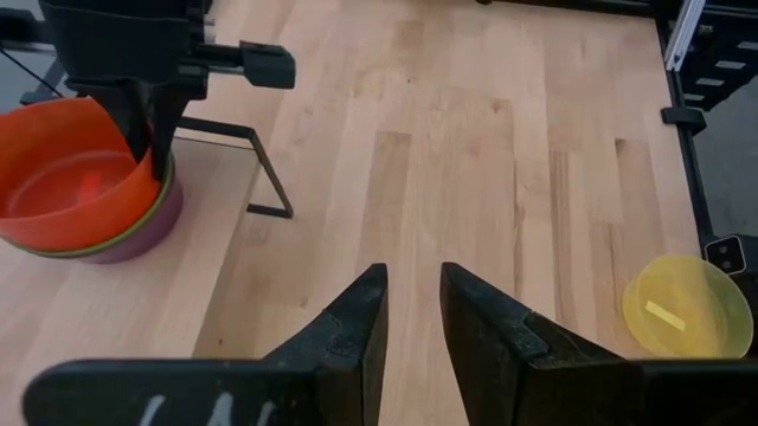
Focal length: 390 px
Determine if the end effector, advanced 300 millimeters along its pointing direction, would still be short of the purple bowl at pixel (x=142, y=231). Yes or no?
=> no
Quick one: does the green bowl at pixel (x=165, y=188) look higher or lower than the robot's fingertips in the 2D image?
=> higher
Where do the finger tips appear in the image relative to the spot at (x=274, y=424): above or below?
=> above
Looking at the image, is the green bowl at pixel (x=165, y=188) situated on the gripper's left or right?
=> left
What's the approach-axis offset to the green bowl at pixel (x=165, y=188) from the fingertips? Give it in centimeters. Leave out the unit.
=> 17.5
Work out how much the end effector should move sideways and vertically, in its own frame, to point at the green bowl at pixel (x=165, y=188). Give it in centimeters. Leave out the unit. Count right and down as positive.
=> [-17.1, 2.2]
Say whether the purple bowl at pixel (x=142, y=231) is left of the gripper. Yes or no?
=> yes
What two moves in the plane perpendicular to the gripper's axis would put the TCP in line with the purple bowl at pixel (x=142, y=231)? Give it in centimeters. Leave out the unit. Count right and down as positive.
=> [-18.5, 4.9]
